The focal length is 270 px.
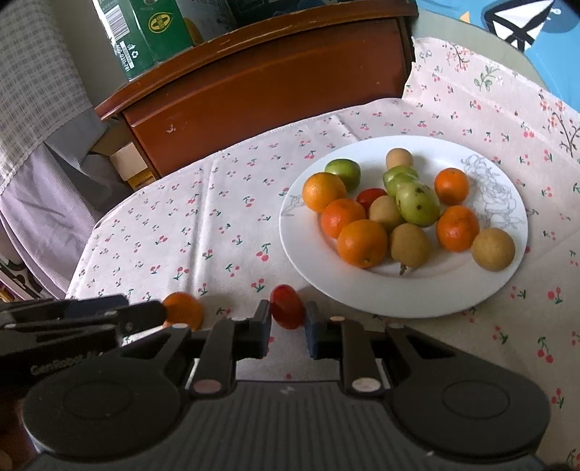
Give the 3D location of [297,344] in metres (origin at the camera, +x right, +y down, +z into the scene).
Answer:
(0.007, 0.062, 0.158)

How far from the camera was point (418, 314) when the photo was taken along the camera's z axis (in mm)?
132

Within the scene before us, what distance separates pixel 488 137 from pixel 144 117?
0.453 metres

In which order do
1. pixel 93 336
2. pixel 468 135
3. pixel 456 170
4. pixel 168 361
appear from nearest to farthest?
pixel 168 361 < pixel 93 336 < pixel 456 170 < pixel 468 135

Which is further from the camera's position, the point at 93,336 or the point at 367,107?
the point at 367,107

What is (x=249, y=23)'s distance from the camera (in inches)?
17.47

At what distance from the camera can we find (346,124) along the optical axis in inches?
12.91

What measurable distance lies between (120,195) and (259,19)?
1.669 ft

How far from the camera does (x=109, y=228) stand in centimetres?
35.6

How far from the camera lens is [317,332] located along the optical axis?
0.311 ft

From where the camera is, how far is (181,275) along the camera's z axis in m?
0.234

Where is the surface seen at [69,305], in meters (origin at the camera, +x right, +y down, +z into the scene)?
(-0.149, 0.043, 0.137)

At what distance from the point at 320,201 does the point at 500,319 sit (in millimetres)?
153

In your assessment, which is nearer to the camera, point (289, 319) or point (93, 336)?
point (93, 336)

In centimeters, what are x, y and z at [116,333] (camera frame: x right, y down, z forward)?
(-7.4, 3.9, 9.6)

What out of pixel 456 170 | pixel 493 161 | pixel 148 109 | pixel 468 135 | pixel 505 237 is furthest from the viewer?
pixel 148 109

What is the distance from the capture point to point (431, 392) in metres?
0.049

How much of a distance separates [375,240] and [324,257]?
0.041 m

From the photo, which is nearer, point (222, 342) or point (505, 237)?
point (222, 342)

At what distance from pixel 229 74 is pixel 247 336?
1.130ft

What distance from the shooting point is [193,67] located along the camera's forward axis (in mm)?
282

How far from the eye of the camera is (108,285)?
0.858 ft

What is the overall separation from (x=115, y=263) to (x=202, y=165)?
18.8cm
